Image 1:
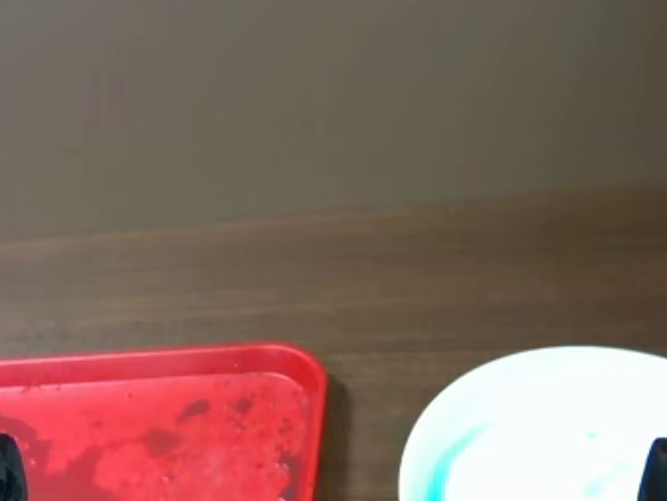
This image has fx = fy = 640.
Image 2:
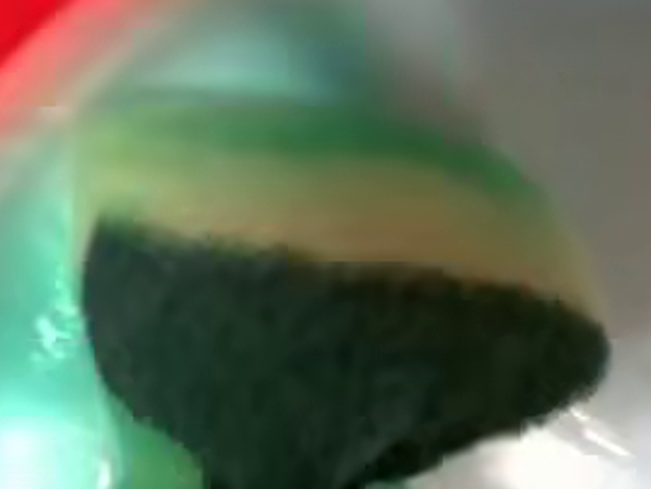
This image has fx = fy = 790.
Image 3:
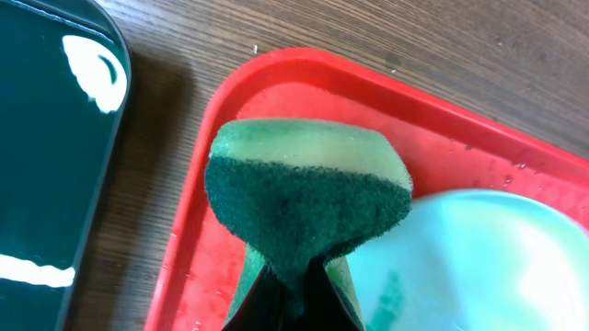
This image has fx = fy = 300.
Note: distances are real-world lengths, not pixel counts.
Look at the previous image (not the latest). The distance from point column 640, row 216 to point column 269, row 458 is 0.06 meters.
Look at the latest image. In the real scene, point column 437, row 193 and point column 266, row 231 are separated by 0.15 meters, point to point.
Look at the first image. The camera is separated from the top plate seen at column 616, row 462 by 0.31 meters.
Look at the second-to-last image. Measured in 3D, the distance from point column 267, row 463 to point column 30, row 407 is 0.03 meters.
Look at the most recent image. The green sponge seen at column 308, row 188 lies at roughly 0.07 meters from the camera.
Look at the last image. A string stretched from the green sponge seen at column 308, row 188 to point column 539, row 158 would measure 0.19 meters.
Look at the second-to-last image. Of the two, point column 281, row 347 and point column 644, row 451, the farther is point column 644, row 451.
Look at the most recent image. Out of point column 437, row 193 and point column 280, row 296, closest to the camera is point column 280, row 296.
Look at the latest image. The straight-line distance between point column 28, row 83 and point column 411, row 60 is 0.19 meters.
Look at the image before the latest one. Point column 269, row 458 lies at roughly 0.08 meters from the camera.
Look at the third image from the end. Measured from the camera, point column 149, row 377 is 0.43 meters away.
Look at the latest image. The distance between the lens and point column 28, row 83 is 0.13 meters.
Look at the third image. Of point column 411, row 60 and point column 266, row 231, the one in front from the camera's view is point column 266, row 231.
